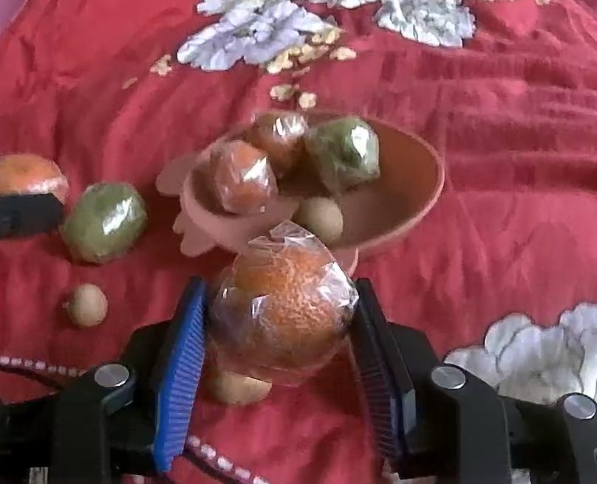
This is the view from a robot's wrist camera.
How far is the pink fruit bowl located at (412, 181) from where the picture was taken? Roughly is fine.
9 inches

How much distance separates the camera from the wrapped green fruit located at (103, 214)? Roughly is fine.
10 inches

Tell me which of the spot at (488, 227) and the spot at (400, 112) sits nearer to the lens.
the spot at (488, 227)

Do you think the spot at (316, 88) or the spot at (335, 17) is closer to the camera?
the spot at (316, 88)

